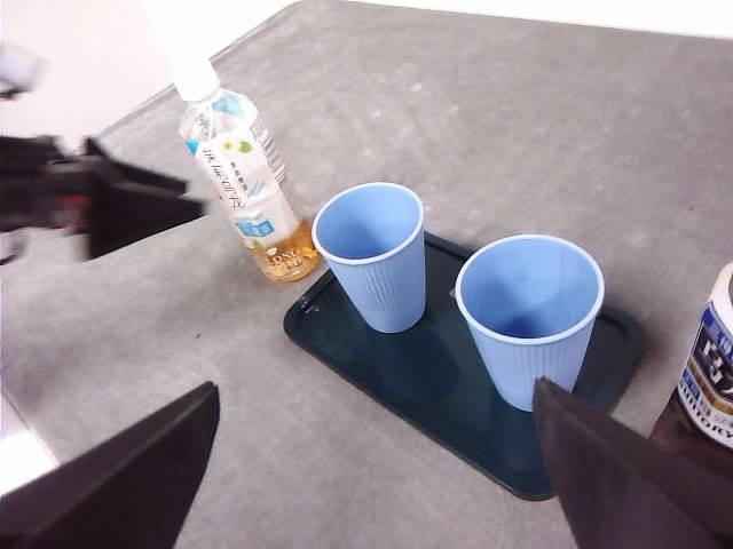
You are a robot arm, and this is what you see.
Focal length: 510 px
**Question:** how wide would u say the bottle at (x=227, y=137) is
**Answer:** ~59 mm

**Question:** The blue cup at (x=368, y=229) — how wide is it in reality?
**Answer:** ~74 mm

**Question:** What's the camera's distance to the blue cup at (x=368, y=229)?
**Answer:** ~424 mm

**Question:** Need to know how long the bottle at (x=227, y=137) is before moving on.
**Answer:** ~216 mm

